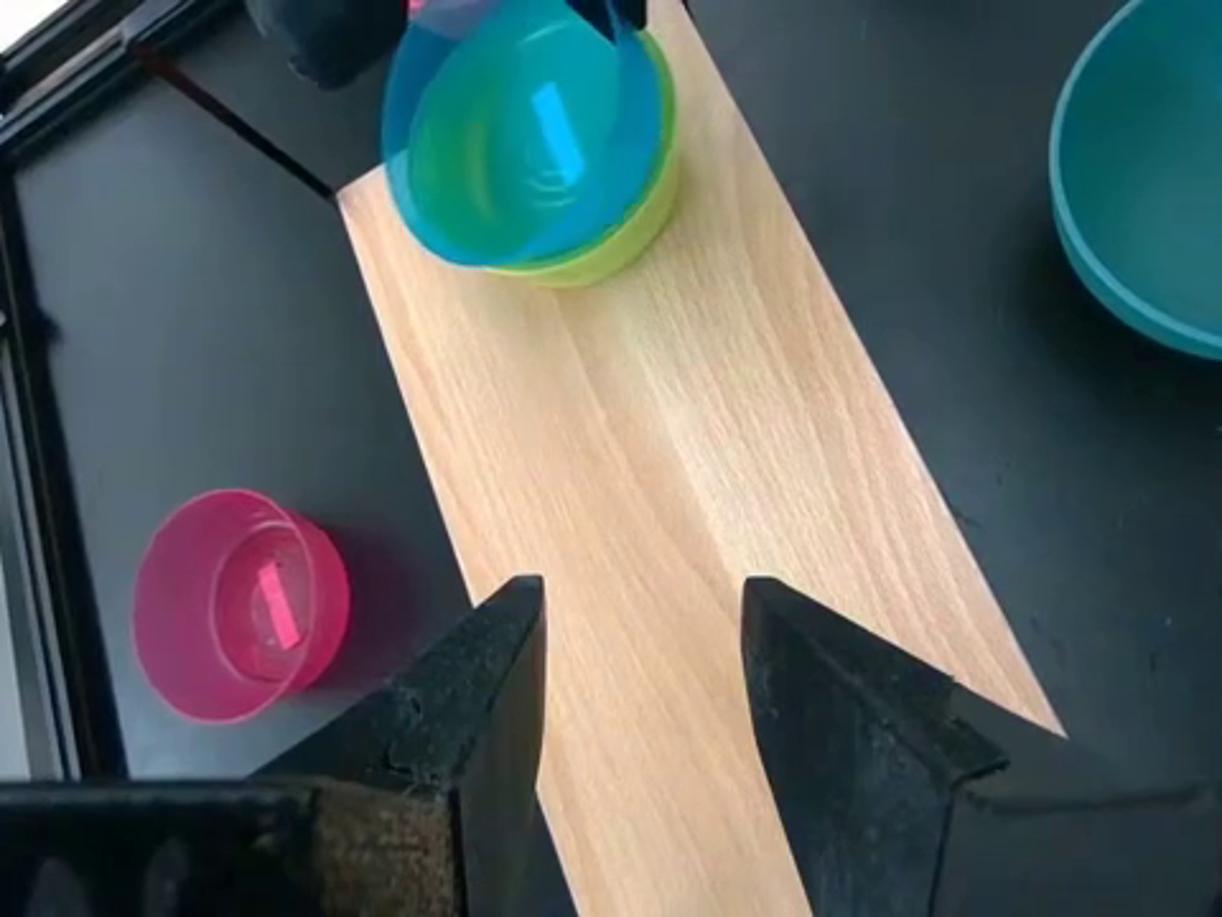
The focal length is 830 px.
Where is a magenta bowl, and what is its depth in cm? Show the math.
Location: (245, 604)
Edges: (241, 490), (241, 719)
Size in the image = 719 - 490 = 229 px
Actual size ≈ 12.0 cm
Depth = focal length * actual size / size in the image = 830 * 12.0 / 229 = 43.5 cm
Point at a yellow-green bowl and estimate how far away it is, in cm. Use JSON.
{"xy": [602, 245], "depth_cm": 33.6}
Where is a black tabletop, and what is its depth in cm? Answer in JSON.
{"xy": [184, 383], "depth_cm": 51.0}
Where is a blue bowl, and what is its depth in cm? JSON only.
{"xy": [515, 128], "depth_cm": 35.8}
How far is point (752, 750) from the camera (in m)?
0.33
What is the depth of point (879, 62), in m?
0.39
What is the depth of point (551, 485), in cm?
36.9
